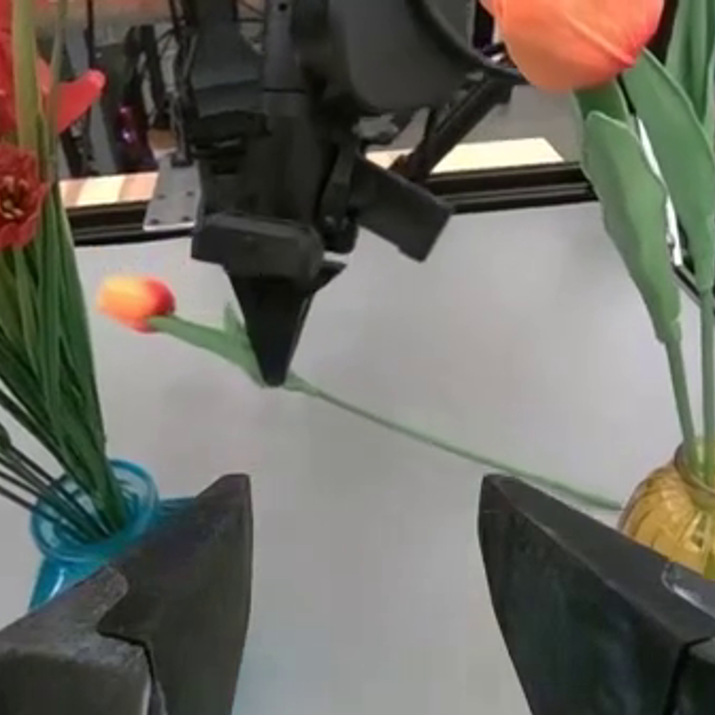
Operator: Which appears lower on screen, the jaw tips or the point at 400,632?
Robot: The point at 400,632
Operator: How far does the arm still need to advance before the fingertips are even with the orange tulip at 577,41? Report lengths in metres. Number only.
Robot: 0.060
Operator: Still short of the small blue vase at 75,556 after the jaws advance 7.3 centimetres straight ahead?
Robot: Yes
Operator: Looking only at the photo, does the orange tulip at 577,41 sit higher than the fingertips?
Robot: Yes
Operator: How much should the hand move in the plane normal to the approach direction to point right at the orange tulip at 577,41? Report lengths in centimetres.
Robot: 4.6 right, then 7.5 up
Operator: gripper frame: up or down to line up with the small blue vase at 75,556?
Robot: down
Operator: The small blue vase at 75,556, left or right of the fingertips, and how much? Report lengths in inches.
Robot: 3.5 left
